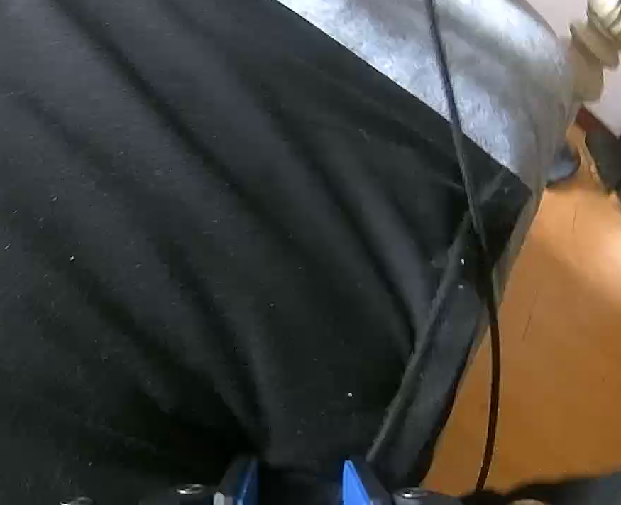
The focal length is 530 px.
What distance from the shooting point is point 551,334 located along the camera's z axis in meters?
1.004

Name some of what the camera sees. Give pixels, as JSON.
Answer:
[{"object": "black garment", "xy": [67, 177]}]

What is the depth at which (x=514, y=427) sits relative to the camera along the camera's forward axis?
2.818 feet

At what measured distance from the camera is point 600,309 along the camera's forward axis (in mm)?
1114

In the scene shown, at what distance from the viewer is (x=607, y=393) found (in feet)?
3.254

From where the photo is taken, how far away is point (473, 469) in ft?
2.597

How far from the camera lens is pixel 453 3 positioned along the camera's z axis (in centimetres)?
32.0
